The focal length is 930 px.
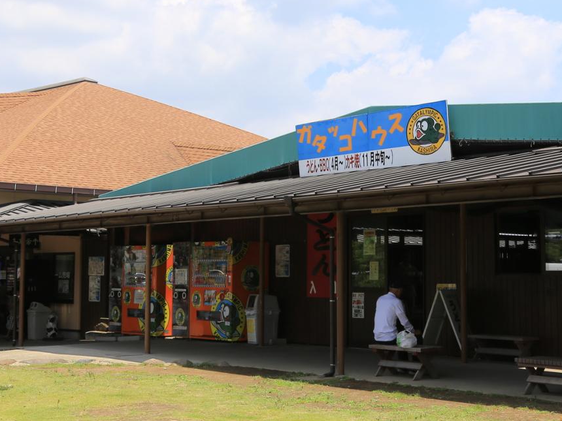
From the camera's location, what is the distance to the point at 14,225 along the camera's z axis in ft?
64.6

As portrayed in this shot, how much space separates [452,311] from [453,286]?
45 centimetres

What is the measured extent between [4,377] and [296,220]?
7.23 metres

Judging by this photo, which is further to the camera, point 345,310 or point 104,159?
point 104,159

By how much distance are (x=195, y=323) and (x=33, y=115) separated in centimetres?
1225

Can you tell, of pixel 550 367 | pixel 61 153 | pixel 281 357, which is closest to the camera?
pixel 550 367

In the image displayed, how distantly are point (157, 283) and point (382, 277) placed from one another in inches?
245

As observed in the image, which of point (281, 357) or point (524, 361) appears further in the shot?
point (281, 357)

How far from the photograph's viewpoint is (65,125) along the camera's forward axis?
28975 millimetres

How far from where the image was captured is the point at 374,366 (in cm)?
1507

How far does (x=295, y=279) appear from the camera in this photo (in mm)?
19608

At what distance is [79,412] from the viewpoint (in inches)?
416

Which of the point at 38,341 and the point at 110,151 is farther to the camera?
the point at 110,151

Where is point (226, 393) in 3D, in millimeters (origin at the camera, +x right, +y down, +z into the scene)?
(-697, 2349, 12128)

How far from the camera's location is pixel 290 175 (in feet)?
63.6

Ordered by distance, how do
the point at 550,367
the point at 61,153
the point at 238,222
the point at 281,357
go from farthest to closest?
1. the point at 61,153
2. the point at 238,222
3. the point at 281,357
4. the point at 550,367

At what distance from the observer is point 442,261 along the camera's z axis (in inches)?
647

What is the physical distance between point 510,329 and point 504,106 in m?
3.64

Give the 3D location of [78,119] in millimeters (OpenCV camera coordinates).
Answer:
(-6471, -2911, 29879)

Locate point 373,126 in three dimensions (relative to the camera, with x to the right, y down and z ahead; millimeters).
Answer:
(1670, -1510, 16753)

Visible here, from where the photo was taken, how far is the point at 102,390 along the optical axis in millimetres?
12502

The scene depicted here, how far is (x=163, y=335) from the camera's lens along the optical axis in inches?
840

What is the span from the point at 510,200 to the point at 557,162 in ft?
7.69
